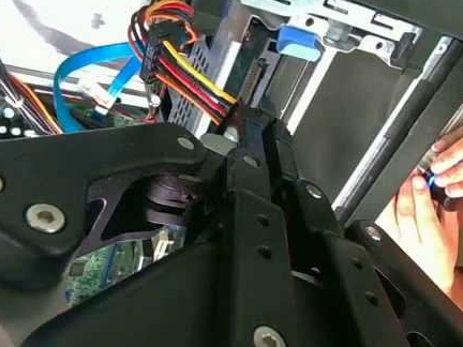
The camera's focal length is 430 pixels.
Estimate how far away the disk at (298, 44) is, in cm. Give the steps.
Physical size ≈ 1.2 cm
Edge pixels: (295, 57), (303, 29)
Size in pixels = √((303 - 295)² + (57 - 29)²) = 29 px
Distance from the camera = focal length × physical size / size in pixels = 430 × 1.2 / 29 = 17.8 cm
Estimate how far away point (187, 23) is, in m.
0.163
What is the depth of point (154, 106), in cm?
26.3
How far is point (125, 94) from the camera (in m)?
0.334
